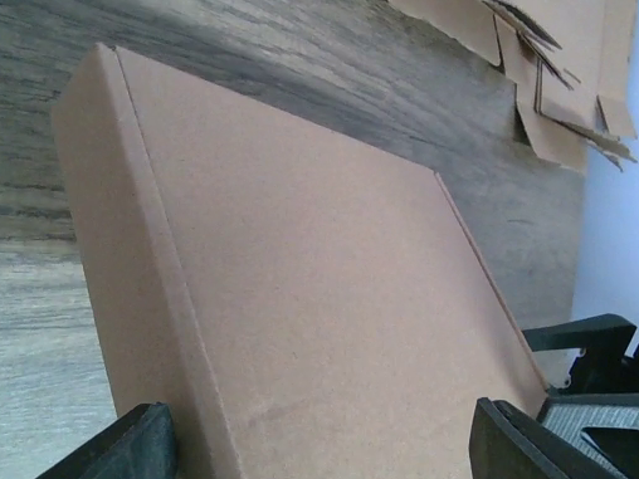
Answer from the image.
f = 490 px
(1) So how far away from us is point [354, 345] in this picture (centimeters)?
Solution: approx. 14.1 cm
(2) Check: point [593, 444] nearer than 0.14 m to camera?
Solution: nope
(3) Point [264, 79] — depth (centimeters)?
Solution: approx. 26.6 cm
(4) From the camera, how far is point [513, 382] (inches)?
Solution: approx. 8.4 in
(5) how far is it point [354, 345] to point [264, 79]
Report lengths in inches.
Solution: approx. 6.9 in
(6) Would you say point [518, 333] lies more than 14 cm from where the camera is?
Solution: yep
